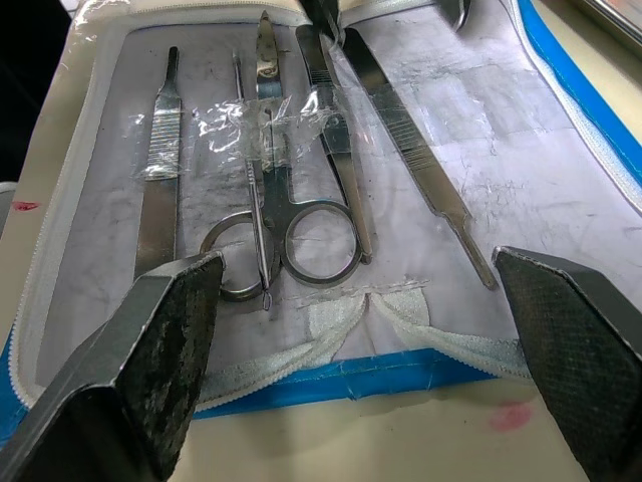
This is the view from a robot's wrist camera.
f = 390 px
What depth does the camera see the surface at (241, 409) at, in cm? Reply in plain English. 8.5 centimetres.
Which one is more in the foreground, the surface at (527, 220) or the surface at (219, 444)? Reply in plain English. The closer one is the surface at (219, 444).
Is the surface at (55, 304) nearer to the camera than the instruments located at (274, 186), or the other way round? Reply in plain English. the surface at (55, 304)
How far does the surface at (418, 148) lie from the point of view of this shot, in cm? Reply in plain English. Roughly 12.2 centimetres.
